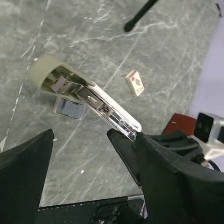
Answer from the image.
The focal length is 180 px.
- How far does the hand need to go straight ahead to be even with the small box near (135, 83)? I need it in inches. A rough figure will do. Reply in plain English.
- Looking down the gripper's axis, the fingertips are behind the small box near (135, 83) by 10 inches.
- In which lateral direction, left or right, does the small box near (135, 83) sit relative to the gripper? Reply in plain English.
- Aligning the TCP with the small box near (135, 83) requires a shift to the right.
